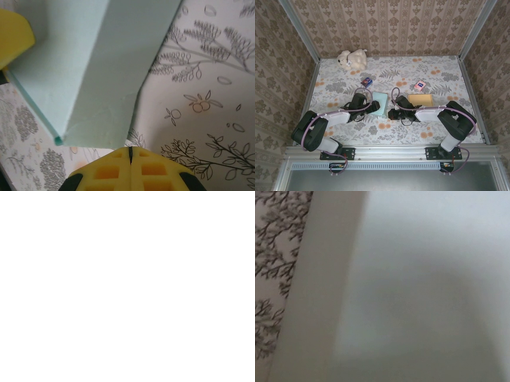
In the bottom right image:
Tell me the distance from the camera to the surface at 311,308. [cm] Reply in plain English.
The surface at 311,308 sits about 9.0 centimeters away.
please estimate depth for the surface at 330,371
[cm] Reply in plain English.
It's 7.5 centimeters away.
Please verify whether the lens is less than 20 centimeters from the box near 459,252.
Yes
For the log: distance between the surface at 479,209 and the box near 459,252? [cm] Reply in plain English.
That's roughly 1.6 centimeters.
